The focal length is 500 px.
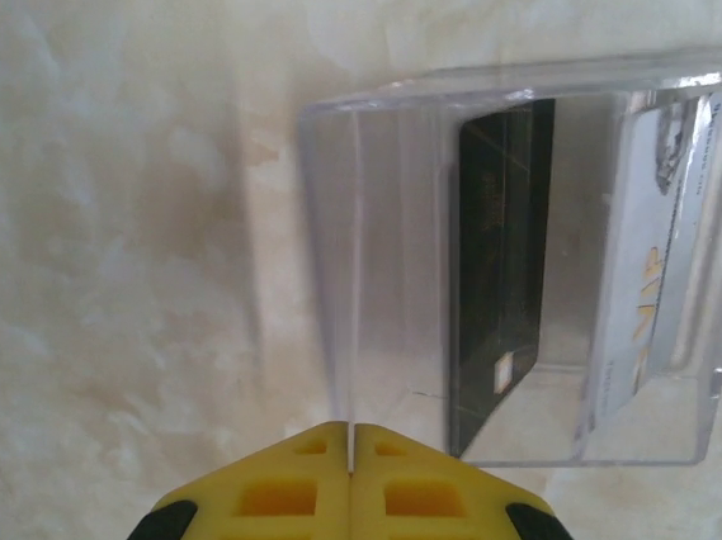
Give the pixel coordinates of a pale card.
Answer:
(661, 251)

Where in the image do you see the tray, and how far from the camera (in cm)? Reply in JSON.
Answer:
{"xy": [382, 251], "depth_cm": 18.3}

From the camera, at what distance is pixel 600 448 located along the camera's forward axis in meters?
0.202

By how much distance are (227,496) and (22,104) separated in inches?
7.44

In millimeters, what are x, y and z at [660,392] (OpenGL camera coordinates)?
(112, -46, -188)

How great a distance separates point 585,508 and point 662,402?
0.205 ft

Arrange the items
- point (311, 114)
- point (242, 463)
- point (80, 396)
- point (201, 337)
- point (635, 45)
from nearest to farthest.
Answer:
point (242, 463) < point (635, 45) < point (311, 114) < point (201, 337) < point (80, 396)

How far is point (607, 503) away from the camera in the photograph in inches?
8.41

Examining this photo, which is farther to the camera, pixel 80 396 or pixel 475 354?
pixel 80 396

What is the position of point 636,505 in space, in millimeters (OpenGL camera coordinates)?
(116, -99, -211)

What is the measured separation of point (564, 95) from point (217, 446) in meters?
0.212

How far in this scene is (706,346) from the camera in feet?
0.582

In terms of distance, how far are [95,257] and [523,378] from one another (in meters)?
0.182

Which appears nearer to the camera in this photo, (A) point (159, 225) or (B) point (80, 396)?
(A) point (159, 225)

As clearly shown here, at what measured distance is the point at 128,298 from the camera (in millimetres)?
214

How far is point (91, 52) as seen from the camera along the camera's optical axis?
0.565ft

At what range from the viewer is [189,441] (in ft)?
0.800

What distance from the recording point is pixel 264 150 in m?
0.176

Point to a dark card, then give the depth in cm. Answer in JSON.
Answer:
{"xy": [503, 276], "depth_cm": 17.3}

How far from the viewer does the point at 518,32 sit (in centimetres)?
14.8
